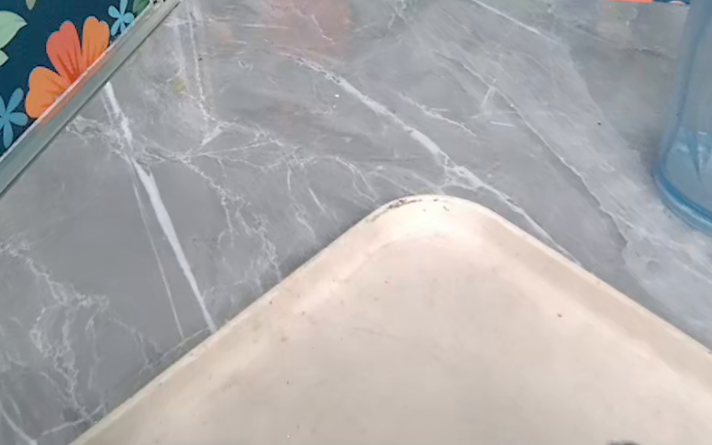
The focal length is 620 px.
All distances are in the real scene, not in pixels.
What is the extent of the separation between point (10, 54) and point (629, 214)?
35.6 cm

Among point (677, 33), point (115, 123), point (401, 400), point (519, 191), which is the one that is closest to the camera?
point (401, 400)

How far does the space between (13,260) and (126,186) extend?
2.18 inches

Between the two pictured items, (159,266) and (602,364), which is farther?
(159,266)

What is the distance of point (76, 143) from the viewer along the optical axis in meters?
0.302

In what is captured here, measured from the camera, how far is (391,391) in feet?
0.720

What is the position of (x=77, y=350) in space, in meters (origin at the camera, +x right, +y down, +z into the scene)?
(-0.103, 0.043, 0.227)

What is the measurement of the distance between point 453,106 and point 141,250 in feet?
0.554

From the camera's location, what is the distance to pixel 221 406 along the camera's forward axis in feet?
0.703

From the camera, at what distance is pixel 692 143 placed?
0.826ft

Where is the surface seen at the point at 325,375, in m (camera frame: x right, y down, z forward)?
(-0.012, 0.048, 0.223)

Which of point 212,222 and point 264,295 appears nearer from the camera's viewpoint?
point 264,295

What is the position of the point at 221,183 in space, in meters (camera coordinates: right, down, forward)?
(-0.064, -0.018, 0.284)

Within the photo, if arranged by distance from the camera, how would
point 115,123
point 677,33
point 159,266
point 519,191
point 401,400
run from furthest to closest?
point 677,33, point 115,123, point 519,191, point 159,266, point 401,400

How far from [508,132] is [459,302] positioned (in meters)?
0.102

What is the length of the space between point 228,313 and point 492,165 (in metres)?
0.137

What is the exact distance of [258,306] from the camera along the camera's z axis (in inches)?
8.90

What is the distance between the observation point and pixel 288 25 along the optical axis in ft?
1.242

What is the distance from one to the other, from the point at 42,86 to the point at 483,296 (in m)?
0.319

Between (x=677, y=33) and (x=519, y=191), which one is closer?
(x=519, y=191)

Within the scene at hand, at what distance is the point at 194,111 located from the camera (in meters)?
0.321

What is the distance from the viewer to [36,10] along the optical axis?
0.373 meters

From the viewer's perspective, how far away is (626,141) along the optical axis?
1.005 feet
